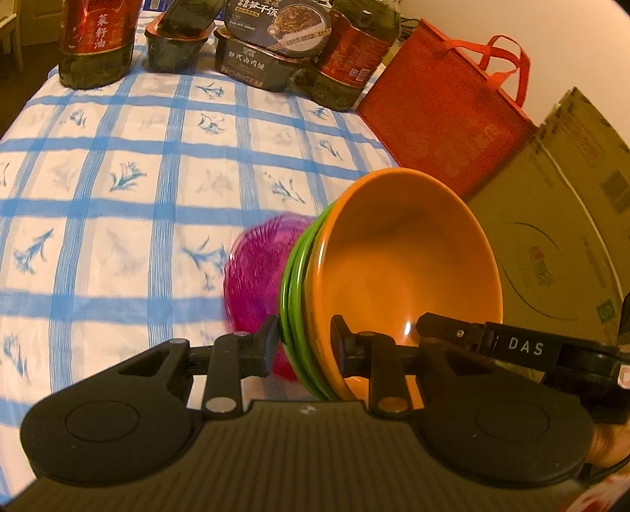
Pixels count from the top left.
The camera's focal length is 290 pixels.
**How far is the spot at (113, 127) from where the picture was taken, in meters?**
The camera is 0.339 meters from the spot at (113, 127).

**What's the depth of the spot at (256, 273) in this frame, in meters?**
It's about 0.304 meters away.

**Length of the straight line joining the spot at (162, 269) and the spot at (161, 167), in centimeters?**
Around 14.9 centimeters, point to point.

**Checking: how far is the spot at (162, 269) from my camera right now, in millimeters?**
The depth is 285 millimeters.

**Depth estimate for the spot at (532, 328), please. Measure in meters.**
0.365 meters or so.

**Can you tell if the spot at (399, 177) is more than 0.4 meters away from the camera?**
No

